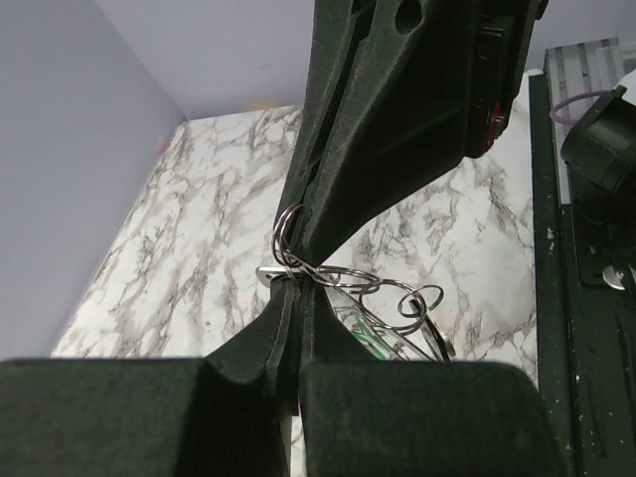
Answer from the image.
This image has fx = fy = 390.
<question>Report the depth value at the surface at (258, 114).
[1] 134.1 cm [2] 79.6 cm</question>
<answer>[2]</answer>
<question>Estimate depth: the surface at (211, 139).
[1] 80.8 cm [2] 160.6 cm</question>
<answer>[1]</answer>
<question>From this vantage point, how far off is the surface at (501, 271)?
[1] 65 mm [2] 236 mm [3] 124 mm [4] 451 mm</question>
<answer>[4]</answer>
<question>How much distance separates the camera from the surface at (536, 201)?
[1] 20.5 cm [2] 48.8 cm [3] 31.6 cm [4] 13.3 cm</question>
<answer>[2]</answer>
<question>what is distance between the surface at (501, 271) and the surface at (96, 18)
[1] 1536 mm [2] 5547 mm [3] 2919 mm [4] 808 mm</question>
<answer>[4]</answer>
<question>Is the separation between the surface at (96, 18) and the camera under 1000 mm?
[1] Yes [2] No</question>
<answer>[1]</answer>
